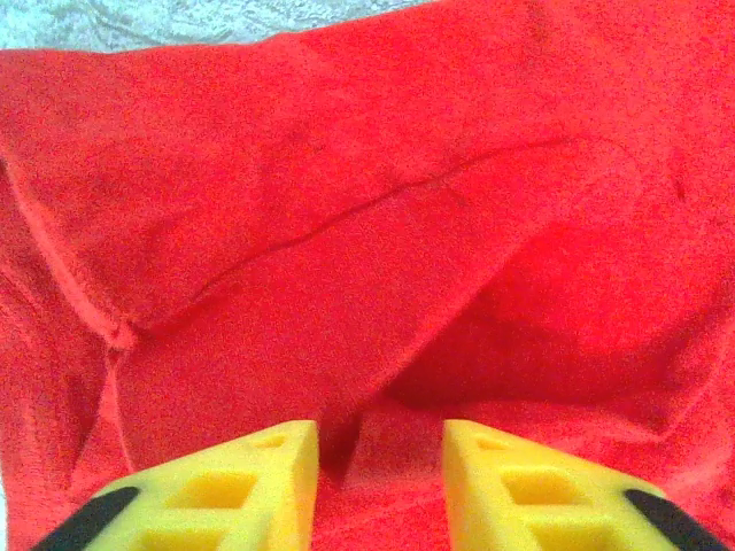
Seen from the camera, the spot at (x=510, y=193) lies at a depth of 14.4 cm.
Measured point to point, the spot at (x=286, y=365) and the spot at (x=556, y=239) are 9.5 cm apart.
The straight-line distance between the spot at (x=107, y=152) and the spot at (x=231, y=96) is 4.6 cm.
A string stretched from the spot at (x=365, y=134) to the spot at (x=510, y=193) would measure 5.2 cm.
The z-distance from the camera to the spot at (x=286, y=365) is 13.9 cm.
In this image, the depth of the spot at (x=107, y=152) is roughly 15.0 cm.
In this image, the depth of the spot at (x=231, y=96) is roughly 15.4 cm.
